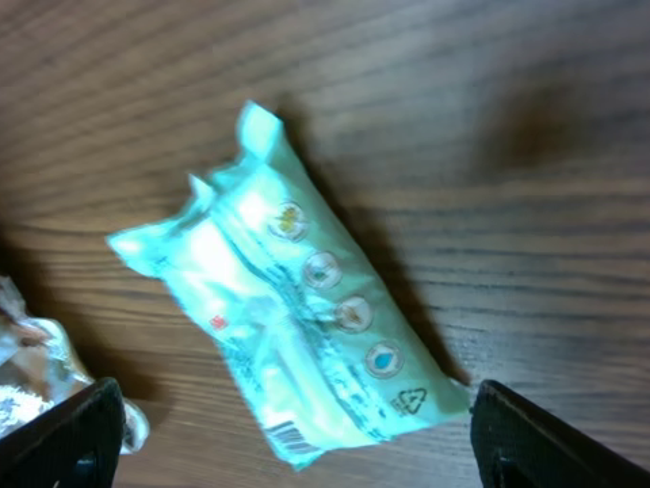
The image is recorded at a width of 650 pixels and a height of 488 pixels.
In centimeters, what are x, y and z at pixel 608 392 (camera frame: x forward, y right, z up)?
(15.1, 9.4, -4.9)

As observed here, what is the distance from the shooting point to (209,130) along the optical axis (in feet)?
0.53

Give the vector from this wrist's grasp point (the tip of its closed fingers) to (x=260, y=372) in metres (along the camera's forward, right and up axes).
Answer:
(0.056, -0.016, -0.010)

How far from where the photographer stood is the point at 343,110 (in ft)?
0.47

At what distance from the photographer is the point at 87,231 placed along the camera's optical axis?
0.651 ft

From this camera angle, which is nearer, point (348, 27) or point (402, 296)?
point (348, 27)

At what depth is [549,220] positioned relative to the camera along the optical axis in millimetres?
137

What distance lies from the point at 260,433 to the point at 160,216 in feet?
0.38

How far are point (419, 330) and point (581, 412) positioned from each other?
2.39 inches

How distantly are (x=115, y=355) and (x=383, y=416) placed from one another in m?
0.15

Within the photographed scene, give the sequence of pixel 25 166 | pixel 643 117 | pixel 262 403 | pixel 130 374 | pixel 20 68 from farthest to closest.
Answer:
pixel 130 374, pixel 25 166, pixel 20 68, pixel 262 403, pixel 643 117

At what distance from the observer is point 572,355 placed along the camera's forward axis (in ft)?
0.49

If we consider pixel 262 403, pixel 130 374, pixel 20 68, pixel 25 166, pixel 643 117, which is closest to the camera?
pixel 643 117

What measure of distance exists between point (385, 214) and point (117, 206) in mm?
118

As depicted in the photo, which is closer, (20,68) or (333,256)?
(333,256)

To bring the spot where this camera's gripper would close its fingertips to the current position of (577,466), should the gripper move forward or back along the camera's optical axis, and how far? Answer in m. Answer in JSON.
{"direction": "back", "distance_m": 0.031}

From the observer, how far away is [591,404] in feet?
0.51

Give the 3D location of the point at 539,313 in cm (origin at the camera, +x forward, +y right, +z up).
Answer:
(14.8, 7.0, -2.3)

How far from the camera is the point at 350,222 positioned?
0.16 metres

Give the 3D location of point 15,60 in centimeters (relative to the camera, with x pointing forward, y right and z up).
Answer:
(17.5, -13.1, 7.8)

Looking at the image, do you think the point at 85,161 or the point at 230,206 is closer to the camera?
the point at 230,206

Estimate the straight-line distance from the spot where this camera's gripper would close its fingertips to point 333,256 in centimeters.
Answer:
5.4

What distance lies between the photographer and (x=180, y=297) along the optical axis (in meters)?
0.15

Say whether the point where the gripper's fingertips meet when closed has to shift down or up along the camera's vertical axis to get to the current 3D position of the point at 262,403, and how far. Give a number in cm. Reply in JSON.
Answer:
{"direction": "down", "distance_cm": 2.2}

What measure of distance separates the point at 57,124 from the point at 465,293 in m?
0.18

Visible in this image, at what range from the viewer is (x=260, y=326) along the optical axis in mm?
146

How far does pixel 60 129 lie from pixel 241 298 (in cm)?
11.6
